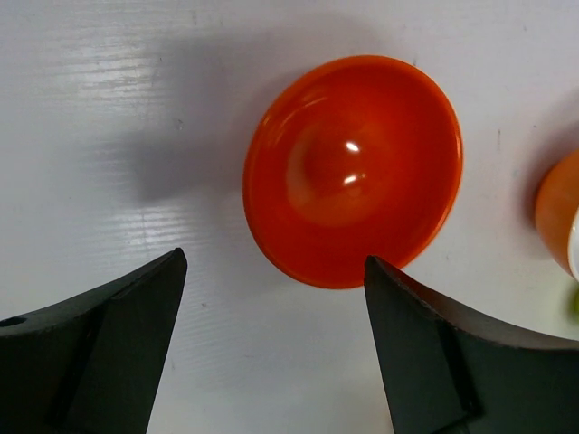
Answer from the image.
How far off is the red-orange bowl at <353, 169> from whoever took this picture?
About 20.2 centimeters.
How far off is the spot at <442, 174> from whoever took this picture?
About 18.3 centimeters.
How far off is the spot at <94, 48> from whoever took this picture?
About 16.4 centimeters.
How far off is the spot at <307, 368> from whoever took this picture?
About 27.4 centimeters.
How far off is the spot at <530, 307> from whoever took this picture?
About 32.3 centimeters.
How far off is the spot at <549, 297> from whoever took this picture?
About 32.5 centimeters.
